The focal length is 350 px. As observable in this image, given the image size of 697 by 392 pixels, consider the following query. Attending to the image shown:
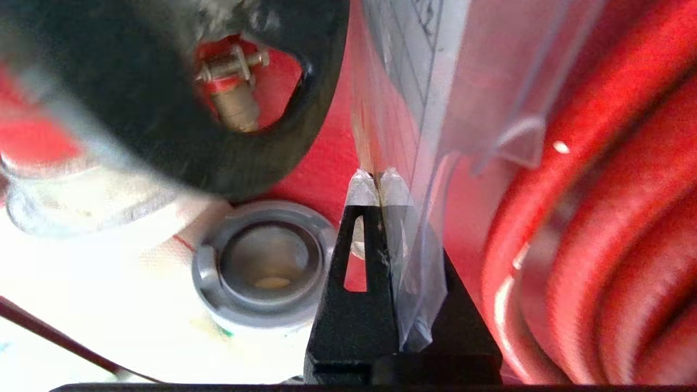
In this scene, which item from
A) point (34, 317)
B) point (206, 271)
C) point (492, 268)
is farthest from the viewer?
point (34, 317)

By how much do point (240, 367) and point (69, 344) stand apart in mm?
183

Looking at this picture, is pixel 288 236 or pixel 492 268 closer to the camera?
pixel 492 268

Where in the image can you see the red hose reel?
[609, 218]

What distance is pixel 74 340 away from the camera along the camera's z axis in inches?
13.19

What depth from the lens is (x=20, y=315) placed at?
296 mm

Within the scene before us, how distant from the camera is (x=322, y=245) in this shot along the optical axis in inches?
10.27

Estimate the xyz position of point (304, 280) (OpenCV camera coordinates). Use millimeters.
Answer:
(-34, 56, 248)

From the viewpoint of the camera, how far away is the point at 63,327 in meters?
0.31

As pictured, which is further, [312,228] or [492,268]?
[312,228]

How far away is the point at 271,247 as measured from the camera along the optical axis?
0.27 metres

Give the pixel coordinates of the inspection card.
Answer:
[405,82]

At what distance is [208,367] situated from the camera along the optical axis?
0.31 metres

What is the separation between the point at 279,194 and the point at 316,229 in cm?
4.2

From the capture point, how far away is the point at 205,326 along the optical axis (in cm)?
26.3

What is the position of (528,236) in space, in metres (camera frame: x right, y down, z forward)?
(0.073, 0.015, 0.148)

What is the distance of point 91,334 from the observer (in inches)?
12.37

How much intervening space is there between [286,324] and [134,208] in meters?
0.12

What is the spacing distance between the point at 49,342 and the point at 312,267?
0.27m
